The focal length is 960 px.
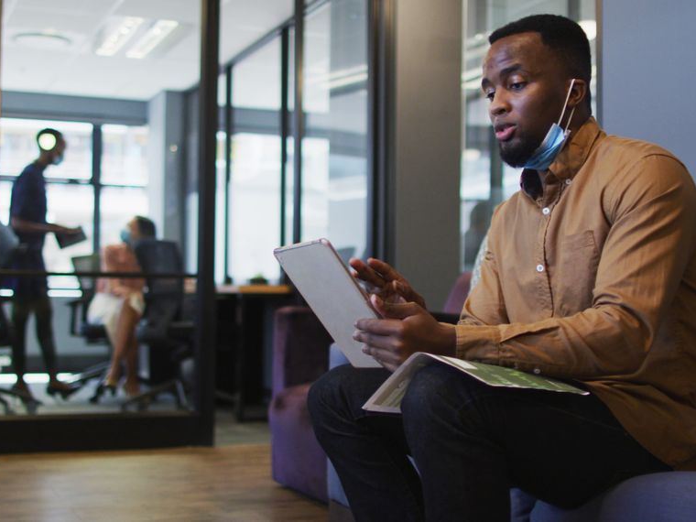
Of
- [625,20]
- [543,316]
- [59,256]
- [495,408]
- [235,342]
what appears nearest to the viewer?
[495,408]

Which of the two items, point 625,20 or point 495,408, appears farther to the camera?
point 625,20

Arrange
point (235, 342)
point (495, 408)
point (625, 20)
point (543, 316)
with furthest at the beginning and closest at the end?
1. point (235, 342)
2. point (625, 20)
3. point (543, 316)
4. point (495, 408)

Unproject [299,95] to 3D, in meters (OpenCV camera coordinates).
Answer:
(-0.29, -0.98, 5.70)

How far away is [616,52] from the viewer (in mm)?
3107

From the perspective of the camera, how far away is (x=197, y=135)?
461 cm

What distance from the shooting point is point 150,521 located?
289 centimetres

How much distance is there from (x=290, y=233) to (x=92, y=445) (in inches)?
87.1

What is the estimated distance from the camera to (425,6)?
4.75m

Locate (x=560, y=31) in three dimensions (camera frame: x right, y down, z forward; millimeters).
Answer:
(400, -431, 1793)

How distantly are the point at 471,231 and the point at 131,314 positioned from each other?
1.68 m

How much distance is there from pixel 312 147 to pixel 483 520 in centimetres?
433

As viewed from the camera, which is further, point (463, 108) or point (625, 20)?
point (463, 108)

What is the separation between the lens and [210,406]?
4.59 meters

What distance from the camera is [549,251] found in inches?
68.8

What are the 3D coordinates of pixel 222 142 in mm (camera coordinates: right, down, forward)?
(-932, -886, 7222)

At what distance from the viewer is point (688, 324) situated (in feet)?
5.33

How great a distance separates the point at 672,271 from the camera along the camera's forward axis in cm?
151

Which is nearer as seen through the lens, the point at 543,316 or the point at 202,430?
the point at 543,316

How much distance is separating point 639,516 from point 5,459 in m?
3.30

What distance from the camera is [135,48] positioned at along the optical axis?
4617 millimetres

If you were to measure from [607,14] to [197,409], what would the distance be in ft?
8.63

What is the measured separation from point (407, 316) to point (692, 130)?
1.56 m
